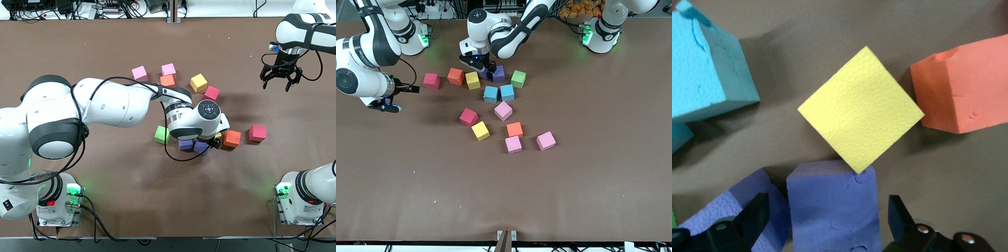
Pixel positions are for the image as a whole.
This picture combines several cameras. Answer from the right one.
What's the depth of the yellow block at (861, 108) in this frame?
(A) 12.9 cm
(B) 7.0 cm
(A) 12.9 cm

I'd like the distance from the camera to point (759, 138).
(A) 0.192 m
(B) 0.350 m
(A) 0.192 m

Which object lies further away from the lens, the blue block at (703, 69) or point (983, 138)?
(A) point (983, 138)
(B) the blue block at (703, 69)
(A) point (983, 138)

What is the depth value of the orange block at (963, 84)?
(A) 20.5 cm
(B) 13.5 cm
(B) 13.5 cm

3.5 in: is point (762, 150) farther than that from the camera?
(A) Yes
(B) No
(A) Yes

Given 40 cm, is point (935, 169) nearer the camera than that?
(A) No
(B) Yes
(B) Yes

